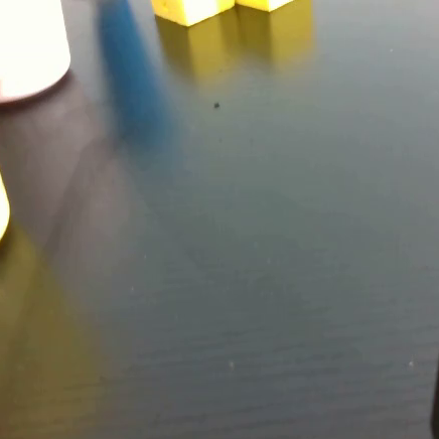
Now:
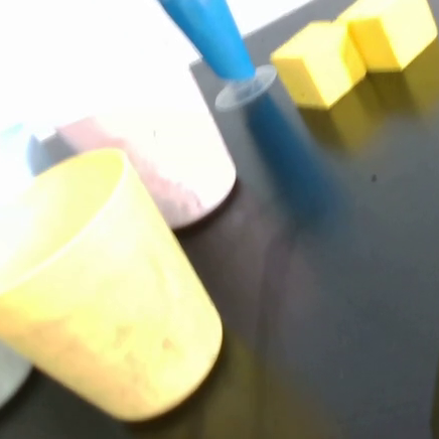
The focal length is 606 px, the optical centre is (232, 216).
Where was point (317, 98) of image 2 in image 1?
[179, 11]
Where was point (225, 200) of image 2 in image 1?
[49, 89]
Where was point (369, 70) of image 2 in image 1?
[237, 1]
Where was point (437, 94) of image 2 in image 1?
[296, 44]
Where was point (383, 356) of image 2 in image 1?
[179, 278]
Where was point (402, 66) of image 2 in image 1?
[270, 8]
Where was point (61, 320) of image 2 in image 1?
out of view
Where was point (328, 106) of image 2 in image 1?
[188, 23]
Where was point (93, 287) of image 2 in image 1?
out of view
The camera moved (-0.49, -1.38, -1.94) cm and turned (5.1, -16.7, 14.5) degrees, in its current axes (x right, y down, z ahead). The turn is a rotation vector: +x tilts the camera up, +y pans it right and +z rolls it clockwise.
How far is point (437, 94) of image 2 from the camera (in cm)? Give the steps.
Same point in image 1: (296, 44)
Lens distortion: small
With the camera's turn undone = (296, 44) rotated by (-5.1, 16.7, -14.5) degrees = (438, 58)
Parallax in y = 58 - 94 = -36 px
Pixels from centre = 58 - 216 = -158 px
Depth = (focal length * move down - pixels from centre * move ahead) / parallax = (606 * (-1.38) - (-158) * (-1.94)) / (-36) = (-836.28 - 306.52) / (-36) = -1142.8 / (-36) = 31.7 cm
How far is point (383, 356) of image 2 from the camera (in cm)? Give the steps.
Same point in image 1: (179, 278)
Lens distortion: small
With the camera's turn undone = (179, 278) rotated by (-5.1, 16.7, -14.5) degrees = (381, 324)
Parallax in y = 324 - 356 = -32 px
Pixels from centre = 324 - 216 = 108 px
Depth = (focal length * move down - pixels from centre * move ahead) / parallax = (606 * (-1.38) - 108 * (-1.94)) / (-32) = (-836.28 - (-209.52)) / (-32) = -626.76 / (-32) = 19.6 cm
